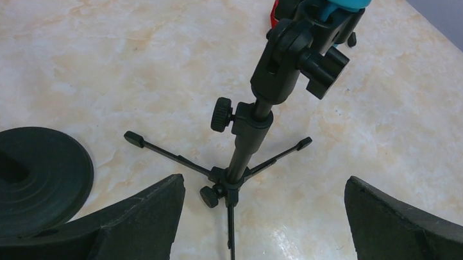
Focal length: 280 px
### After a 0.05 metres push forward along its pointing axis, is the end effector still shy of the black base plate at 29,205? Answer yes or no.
No.

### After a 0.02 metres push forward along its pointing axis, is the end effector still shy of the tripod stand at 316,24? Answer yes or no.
Yes.

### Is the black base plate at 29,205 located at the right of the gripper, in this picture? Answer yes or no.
No.

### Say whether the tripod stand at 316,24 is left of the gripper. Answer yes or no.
No.

